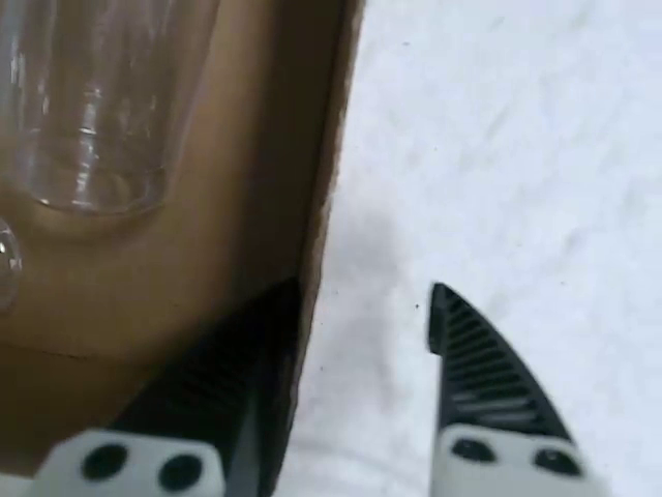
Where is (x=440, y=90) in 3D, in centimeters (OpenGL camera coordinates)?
(3.2, 5.0, -14.9)

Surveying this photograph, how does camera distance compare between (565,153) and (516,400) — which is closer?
(516,400)

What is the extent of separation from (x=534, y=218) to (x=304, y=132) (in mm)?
79

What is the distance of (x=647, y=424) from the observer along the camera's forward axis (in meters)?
0.16

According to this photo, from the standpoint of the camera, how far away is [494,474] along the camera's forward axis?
0.242ft

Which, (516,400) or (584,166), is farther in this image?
(584,166)

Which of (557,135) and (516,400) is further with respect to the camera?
(557,135)

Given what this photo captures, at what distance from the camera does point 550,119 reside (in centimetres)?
15.0

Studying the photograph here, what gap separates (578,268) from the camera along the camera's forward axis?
0.503 feet

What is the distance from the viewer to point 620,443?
15.6 centimetres

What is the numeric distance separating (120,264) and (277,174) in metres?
0.06

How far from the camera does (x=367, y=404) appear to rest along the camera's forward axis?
0.15 meters

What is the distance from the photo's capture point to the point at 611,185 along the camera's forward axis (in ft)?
0.50

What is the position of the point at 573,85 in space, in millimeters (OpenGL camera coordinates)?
(74, 52, -150)

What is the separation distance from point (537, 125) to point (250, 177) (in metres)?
0.09

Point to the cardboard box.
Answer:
[321,186]

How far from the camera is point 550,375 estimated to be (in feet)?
0.51

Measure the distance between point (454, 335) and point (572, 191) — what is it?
0.07 metres
